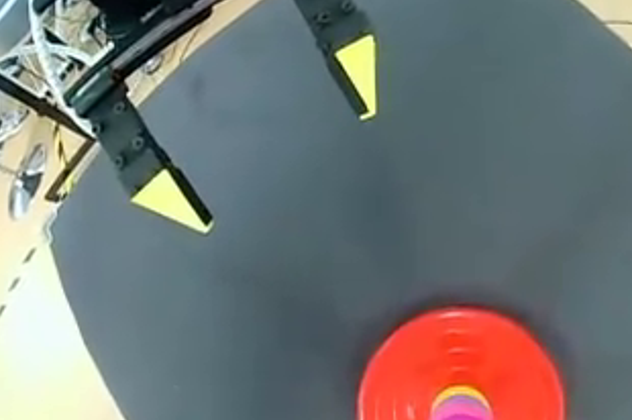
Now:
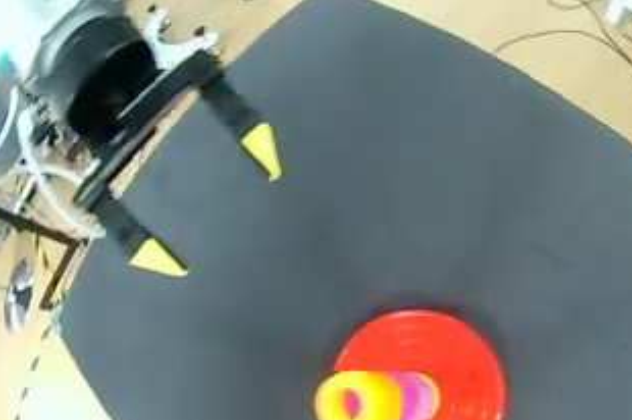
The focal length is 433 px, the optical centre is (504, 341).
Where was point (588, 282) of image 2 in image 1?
out of view
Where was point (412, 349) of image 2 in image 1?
[466, 358]
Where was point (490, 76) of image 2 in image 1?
[608, 59]
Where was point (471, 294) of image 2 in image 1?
[545, 306]
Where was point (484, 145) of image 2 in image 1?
[590, 136]
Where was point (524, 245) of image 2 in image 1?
[613, 263]
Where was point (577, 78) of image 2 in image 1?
out of view
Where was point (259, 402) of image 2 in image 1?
[269, 376]
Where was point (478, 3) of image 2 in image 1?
out of view
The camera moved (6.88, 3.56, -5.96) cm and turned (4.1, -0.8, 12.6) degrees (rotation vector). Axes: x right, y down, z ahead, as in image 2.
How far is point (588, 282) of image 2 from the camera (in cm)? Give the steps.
In image 1: out of view, so can't triangulate
Estimated depth ≈ 44.6 cm
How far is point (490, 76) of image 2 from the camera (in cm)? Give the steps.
In image 1: (608, 59)
Lens distortion: too large to triangulate
Estimated depth ≈ 46.0 cm
